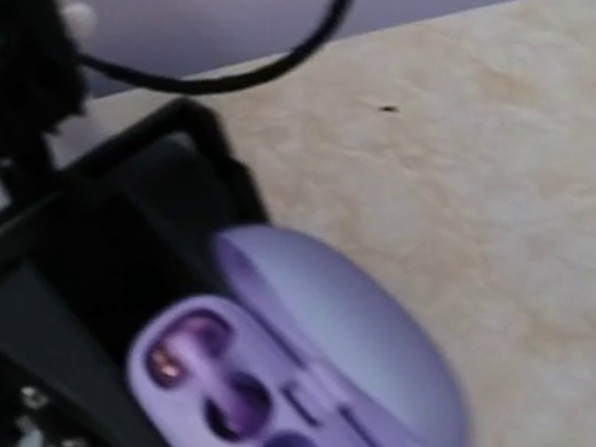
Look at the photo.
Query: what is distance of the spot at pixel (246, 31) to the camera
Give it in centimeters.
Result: It's about 67.5 centimeters away.
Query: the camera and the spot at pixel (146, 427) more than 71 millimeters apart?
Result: yes
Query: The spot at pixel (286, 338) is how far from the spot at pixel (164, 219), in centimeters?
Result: About 5.1 centimeters apart.
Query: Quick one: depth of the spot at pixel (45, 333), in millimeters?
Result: 183 millimeters.
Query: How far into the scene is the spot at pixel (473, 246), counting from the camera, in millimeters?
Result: Depth: 480 millimeters.
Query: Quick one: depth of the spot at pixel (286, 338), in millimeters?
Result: 162 millimeters.
